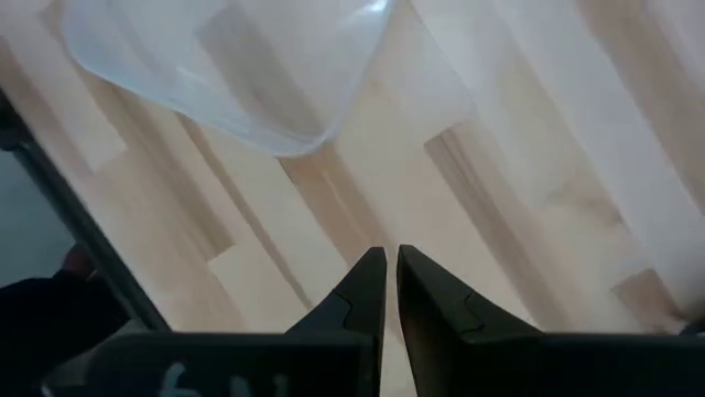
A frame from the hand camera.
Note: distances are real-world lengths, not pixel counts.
Q1. How far do you reckon the point at column 54, row 210 is from the point at column 411, row 264?
A1. approx. 0.310 m

Q2. How far do you reckon the point at column 458, row 106 is from the point at column 575, row 290?
A2. approx. 0.156 m

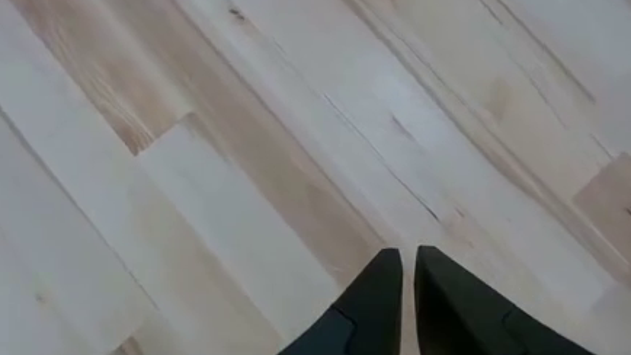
Q3. How far do you reckon the point at column 135, row 262 is from the point at column 50, row 223?
A3. approx. 0.058 m

Q4. How far do you reckon the point at column 194, row 297 is from the point at column 149, row 32?
A4. approx. 0.164 m

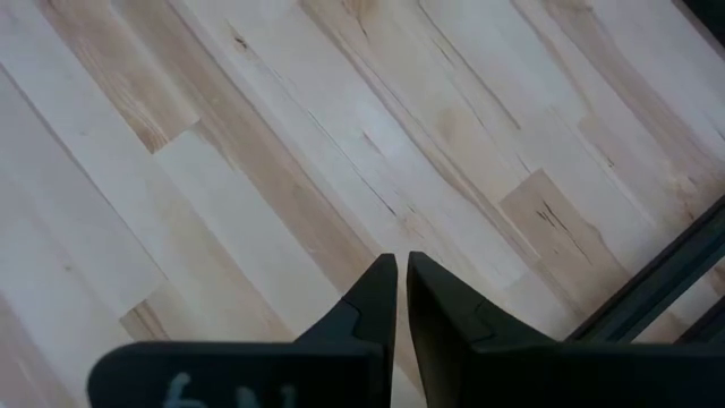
Q5. How far do you reckon the point at column 8, row 323 is from the point at column 120, row 110?
A5. approx. 0.166 m

Q6. How far do you reckon the point at column 570, row 321 is from the point at column 668, row 79?
A6. approx. 0.206 m

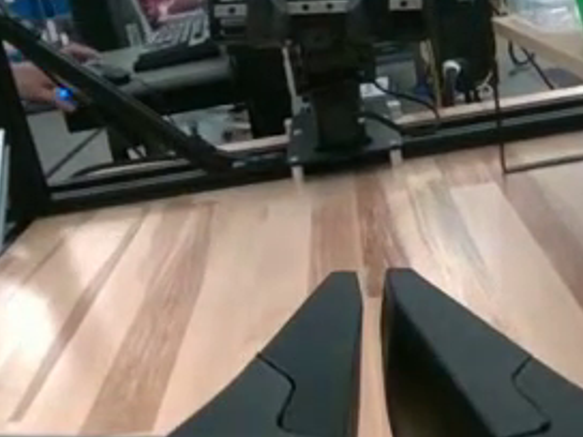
Q7. How far do you reckon the point at column 223, row 211 is from the point at column 393, row 343?
A7. approx. 0.574 m

Q8. How far do you reckon the point at column 296, row 249 is from the point at column 35, row 375?
A8. approx. 0.213 m

